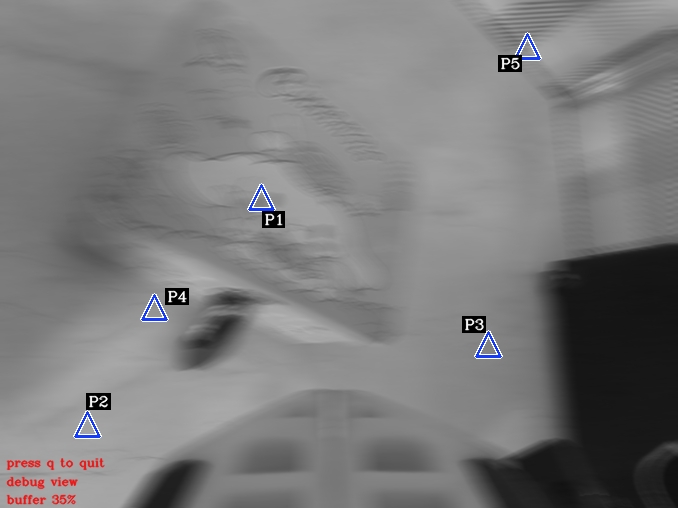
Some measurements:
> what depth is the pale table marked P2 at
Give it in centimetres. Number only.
20.5
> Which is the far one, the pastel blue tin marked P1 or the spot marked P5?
spot marked P5
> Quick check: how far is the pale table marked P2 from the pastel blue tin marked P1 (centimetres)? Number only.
14.1
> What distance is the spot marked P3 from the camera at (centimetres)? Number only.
45.9
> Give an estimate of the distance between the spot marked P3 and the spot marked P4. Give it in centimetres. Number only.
35.1
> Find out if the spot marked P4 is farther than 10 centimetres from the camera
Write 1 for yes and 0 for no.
1
